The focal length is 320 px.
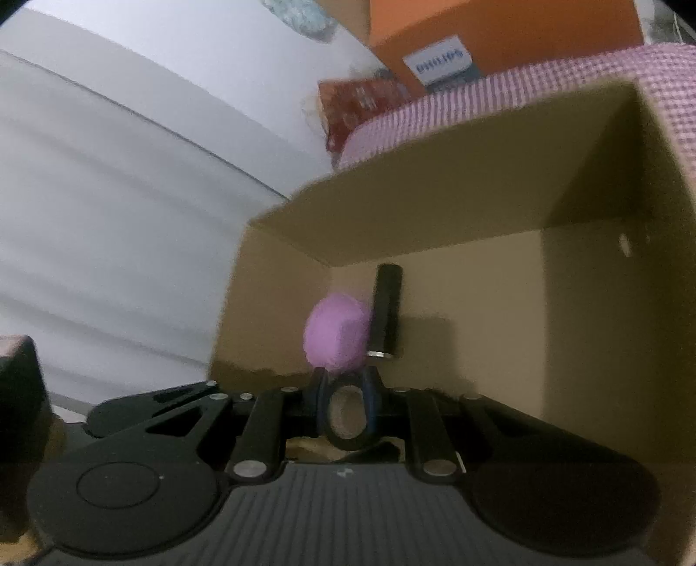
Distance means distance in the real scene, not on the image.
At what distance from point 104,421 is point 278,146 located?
918 millimetres

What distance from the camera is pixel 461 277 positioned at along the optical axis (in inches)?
9.08

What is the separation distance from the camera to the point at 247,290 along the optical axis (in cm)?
26.5

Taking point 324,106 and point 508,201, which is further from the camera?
point 324,106

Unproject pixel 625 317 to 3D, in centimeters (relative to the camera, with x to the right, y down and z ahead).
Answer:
(16.4, 1.2, 13.8)

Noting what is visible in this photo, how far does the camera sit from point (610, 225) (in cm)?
15.4

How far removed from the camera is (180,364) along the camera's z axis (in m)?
0.97

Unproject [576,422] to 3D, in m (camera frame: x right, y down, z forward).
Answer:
(0.132, 0.071, 0.142)

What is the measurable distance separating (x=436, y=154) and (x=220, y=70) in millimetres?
866

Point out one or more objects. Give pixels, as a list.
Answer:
- tape roll (345, 413)

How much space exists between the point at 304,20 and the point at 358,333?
1.18 metres

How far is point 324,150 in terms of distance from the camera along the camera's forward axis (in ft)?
3.14

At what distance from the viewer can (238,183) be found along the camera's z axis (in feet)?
3.52

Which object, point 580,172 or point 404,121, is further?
point 404,121

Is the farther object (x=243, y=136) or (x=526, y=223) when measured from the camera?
(x=243, y=136)

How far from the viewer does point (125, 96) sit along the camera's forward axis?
0.67 metres

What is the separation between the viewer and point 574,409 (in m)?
0.15

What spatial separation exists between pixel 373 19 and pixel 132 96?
2.508 feet
